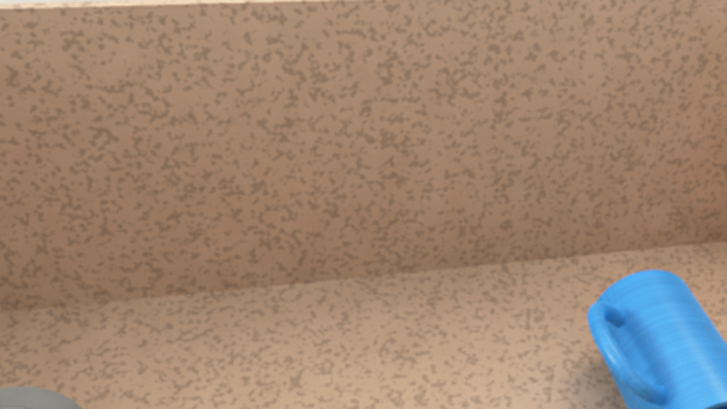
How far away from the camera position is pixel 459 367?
1.710ft

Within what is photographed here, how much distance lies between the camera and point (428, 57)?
507mm

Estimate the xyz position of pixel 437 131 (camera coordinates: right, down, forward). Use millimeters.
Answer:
(51, -50, 538)

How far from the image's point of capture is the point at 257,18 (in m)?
0.484

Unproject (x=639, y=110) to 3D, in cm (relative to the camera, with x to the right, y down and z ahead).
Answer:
(19.8, -6.7, 54.4)

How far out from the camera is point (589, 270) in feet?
1.962

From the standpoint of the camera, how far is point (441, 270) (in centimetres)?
60.6

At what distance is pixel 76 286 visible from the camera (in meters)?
0.582

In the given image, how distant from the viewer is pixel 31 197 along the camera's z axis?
53.9cm

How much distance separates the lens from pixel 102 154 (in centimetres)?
52.6

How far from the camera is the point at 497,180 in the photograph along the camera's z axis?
566 millimetres

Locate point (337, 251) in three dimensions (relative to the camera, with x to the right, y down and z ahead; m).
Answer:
(-0.018, 0.034, 0.587)
